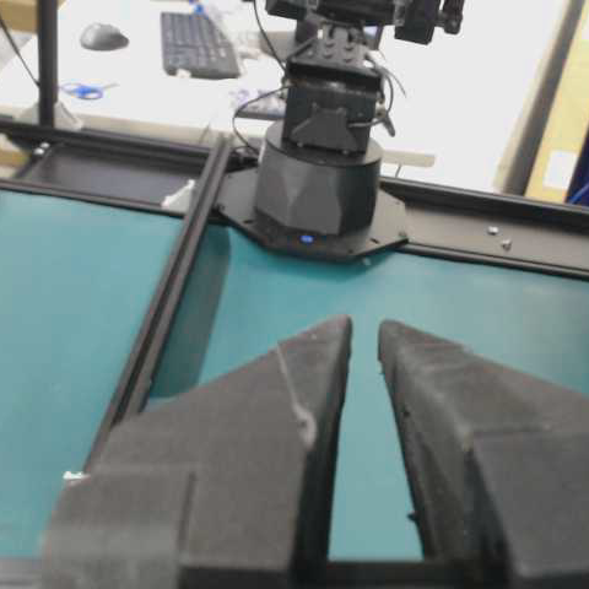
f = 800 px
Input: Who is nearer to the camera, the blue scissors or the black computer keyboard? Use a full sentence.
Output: Comparing how far the blue scissors and the black computer keyboard are from the camera, the nearer is the blue scissors.
